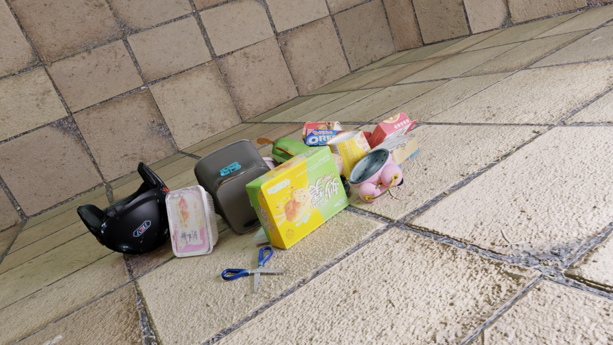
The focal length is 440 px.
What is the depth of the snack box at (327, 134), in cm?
139.0
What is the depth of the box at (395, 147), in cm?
117.8
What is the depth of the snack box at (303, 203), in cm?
99.9
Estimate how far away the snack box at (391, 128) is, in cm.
129.9
